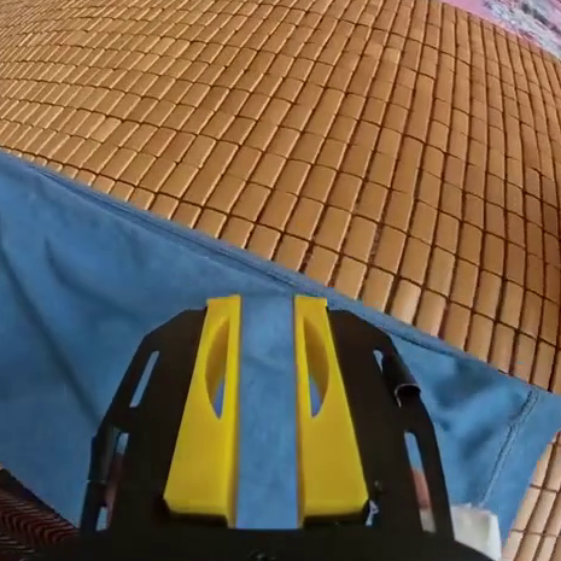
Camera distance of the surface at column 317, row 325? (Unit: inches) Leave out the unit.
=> 4.0
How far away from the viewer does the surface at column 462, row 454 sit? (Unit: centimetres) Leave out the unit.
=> 21.1
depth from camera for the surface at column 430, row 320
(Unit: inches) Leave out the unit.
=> 9.8
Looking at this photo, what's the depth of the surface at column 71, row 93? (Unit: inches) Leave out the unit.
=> 13.5
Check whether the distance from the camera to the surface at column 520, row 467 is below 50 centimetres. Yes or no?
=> Yes.
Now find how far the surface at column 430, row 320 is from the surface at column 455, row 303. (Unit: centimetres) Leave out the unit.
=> 2.9
